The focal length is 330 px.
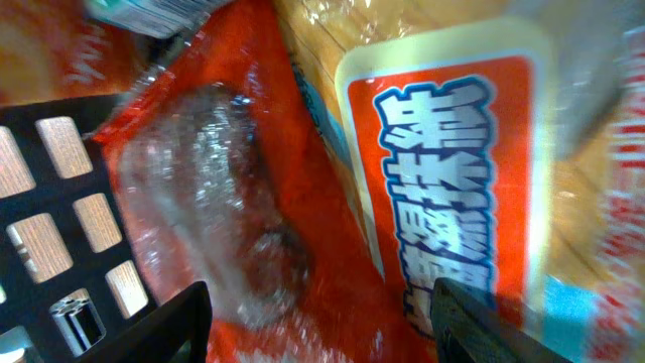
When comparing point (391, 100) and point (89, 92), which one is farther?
point (89, 92)

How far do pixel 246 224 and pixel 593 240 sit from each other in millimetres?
89

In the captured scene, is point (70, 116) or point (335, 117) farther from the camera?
point (70, 116)

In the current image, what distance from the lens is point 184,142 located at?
10.7cm

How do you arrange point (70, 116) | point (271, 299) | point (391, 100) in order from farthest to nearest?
point (70, 116) > point (271, 299) > point (391, 100)

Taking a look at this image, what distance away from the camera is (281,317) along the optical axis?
102mm

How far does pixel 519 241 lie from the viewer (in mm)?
79

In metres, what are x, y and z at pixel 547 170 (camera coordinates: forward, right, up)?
(0.071, 0.050, 0.002)

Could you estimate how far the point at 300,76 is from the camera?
0.321 ft

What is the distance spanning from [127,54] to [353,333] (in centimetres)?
11.8

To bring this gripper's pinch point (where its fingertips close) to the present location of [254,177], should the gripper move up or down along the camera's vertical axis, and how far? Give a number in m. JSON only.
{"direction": "up", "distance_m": 0.035}

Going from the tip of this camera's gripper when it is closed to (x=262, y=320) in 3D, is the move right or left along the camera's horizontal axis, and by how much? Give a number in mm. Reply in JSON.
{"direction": "left", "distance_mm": 19}

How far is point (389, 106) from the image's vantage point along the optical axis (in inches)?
3.29

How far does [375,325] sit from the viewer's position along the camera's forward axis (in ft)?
0.323

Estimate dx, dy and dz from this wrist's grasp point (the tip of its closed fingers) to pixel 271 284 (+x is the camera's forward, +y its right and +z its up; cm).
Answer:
(0.8, -1.5, 0.1)

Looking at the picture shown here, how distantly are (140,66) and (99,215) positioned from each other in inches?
2.88

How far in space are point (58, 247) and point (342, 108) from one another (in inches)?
5.09

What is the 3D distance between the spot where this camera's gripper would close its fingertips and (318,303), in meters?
0.005

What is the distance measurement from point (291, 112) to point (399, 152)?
1.37 inches

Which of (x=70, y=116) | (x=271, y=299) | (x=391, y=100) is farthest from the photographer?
(x=70, y=116)

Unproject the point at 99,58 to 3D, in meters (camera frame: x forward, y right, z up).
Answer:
(0.104, -0.072, 0.039)

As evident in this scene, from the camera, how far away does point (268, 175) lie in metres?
0.101

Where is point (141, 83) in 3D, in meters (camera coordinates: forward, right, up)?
(0.116, -0.065, 0.035)

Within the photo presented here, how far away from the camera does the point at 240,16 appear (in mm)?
92

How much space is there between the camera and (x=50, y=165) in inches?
5.22

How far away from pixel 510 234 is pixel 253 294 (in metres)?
0.077
